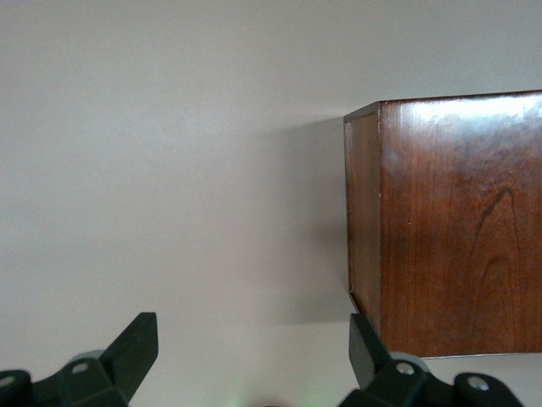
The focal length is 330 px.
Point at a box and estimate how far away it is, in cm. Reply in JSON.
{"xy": [457, 220], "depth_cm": 41.0}
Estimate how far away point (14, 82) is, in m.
0.589
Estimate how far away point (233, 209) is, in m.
0.627
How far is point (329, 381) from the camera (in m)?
0.690
